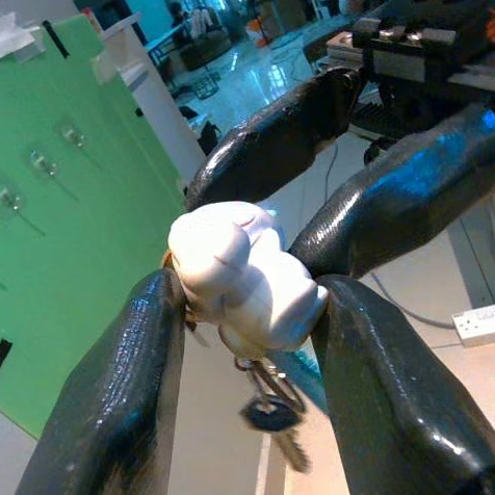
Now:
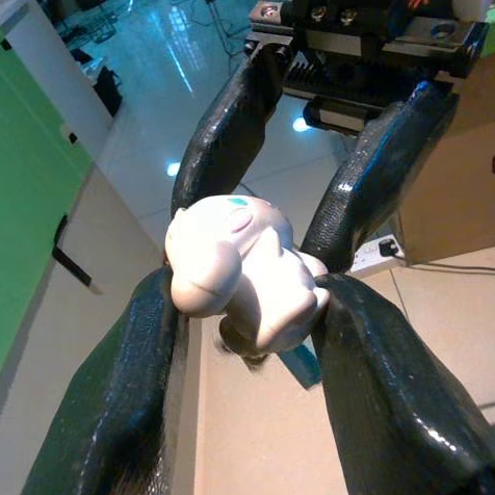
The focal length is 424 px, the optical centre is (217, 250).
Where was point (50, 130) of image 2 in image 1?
[169, 185]
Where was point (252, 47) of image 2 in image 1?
moved
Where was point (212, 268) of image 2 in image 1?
moved
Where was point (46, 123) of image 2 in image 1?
[166, 178]
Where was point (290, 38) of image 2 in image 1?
moved
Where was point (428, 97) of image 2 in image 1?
moved
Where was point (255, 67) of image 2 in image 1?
moved
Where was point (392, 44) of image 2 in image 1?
moved
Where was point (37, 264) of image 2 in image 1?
hidden
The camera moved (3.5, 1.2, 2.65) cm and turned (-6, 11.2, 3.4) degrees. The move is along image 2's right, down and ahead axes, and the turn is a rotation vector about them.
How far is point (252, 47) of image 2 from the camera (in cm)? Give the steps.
Same point in image 1: it moved, so can't triangulate
Depth ≈ 14.5 cm
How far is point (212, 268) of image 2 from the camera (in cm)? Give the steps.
Same point in image 1: it moved, so can't triangulate
Depth ≈ 7.9 cm
